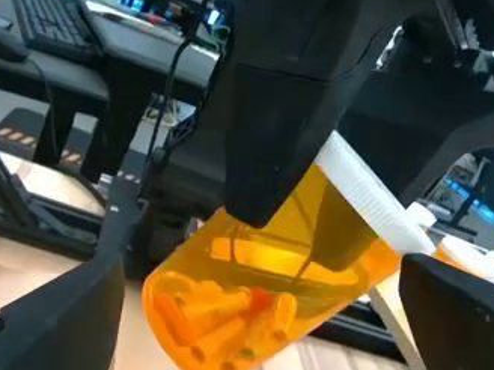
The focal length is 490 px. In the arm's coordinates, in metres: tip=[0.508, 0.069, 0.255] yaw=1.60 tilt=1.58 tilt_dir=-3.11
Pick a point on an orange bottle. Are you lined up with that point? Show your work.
Orange bottle: at (262, 288)
Spot straight below the gripper: (270, 267)
Offset right in the picture ≈ 0.005 m
Offset up in the picture ≈ 0.016 m, ignoring height (the point only appears below the landing spot because of the viewpoint)
Picture right, in the arm's axes = (cos(yaw), sin(yaw)) = (cos(1.60), sin(1.60)) = (-0.029, 1.000)
Picture up, in the arm's axes = (-sin(yaw), cos(yaw)) = (-1.000, -0.029)
Move = offset right × picture right + offset up × picture up = 0.005 × (-0.029, 1.000) + 0.016 × (-1.000, -0.029) = (-0.016, 0.005) m
New position = tip + move = (0.508, 0.069) + (-0.016, 0.005) = (0.492, 0.074) m
Length of the move = √((-0.016)² + 0.005²) = 0.017 m
Lined up (within 0.02 m)? 0.017 < 0.02, so yes
